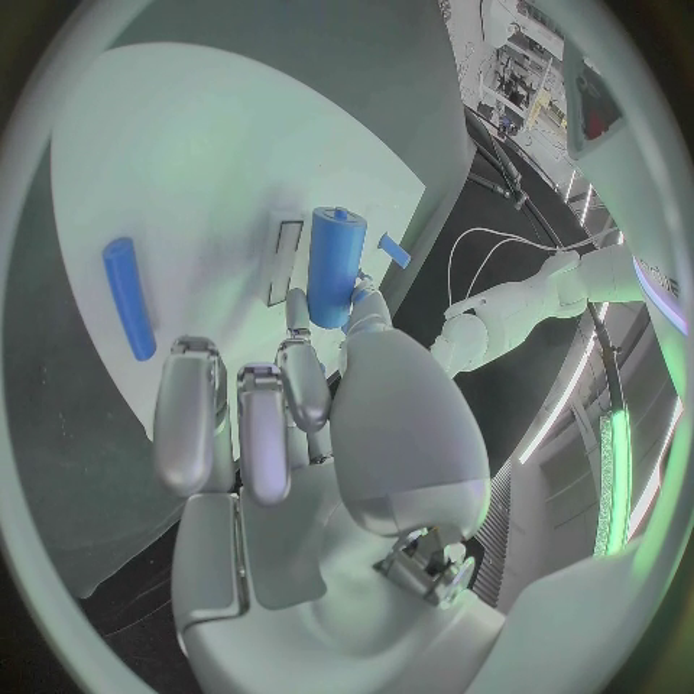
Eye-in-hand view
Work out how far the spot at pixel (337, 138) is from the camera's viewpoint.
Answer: 10.5 centimetres
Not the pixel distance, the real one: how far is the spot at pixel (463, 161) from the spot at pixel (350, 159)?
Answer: 46.8 centimetres
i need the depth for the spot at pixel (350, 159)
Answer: 12.6 centimetres
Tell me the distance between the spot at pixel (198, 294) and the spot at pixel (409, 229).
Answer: 34.9 centimetres
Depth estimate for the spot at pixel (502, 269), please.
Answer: 53.9 centimetres
